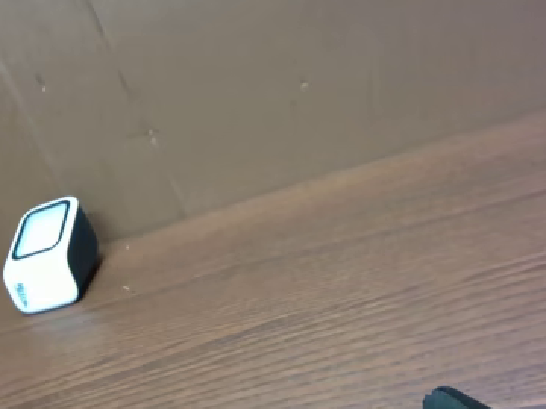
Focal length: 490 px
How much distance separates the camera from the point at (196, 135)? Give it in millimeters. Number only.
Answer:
606
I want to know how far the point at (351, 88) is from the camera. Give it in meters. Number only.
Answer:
0.584
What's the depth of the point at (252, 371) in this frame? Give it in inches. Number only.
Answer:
14.1
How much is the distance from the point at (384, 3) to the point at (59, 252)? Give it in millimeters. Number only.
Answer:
438
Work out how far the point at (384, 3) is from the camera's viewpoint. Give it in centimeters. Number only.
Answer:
54.6
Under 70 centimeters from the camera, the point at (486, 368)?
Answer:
Yep.
